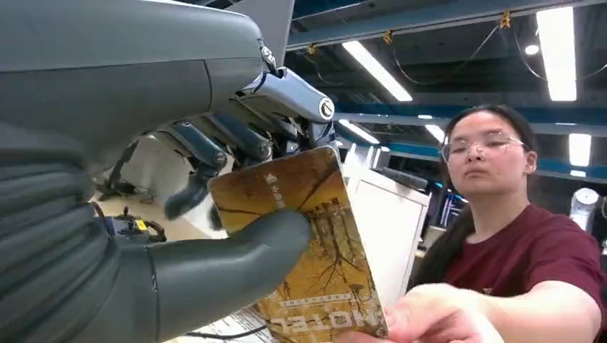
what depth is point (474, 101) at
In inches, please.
148.2 in.

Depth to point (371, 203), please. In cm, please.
40.9 cm.

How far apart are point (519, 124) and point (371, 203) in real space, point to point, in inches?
17.2 in.

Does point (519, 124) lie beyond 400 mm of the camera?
Yes.

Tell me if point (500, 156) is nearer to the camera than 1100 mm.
Yes.

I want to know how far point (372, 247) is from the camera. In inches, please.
16.7 in.

